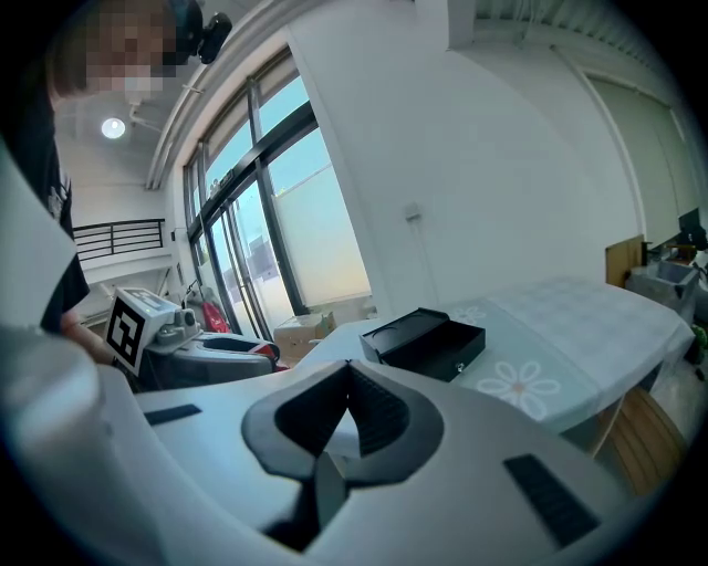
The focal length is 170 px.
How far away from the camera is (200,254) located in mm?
2399

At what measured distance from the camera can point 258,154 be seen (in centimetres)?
144.1

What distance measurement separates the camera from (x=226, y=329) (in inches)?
79.24

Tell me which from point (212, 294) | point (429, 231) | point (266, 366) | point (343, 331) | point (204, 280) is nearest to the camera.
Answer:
point (266, 366)

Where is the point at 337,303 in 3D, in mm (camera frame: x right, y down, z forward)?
(-158, 222, 1647)

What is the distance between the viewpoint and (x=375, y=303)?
1054mm

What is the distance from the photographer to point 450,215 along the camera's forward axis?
31.71 inches

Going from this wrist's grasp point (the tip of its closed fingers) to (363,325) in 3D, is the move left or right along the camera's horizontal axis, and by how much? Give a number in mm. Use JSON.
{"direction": "right", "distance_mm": 54}

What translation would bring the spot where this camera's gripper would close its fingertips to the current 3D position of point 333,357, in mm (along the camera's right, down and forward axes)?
(-65, 220, 456)

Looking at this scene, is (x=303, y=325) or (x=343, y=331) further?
(x=303, y=325)

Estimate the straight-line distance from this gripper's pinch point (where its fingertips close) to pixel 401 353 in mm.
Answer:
335

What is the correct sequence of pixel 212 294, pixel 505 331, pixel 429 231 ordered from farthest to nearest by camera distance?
1. pixel 212 294
2. pixel 429 231
3. pixel 505 331

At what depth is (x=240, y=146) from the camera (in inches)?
66.06

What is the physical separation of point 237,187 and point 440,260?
2.396m

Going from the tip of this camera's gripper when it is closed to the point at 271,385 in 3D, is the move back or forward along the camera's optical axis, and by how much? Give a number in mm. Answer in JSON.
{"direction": "back", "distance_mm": 42}

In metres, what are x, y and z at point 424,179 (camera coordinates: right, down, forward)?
(0.395, -0.571, 0.816)

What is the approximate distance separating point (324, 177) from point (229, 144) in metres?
2.062

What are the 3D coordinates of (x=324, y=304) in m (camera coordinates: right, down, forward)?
(-0.290, 0.234, 1.643)

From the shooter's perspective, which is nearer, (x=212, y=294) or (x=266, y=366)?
(x=266, y=366)

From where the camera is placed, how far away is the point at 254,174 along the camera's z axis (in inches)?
62.72

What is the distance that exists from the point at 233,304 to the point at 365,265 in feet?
7.400

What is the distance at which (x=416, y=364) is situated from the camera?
39.0cm

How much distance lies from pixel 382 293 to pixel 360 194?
0.635 m

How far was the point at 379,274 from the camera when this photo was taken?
1.009 metres

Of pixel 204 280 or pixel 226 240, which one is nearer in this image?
pixel 226 240

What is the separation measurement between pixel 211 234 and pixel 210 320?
1342mm

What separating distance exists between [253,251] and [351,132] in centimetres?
163.8
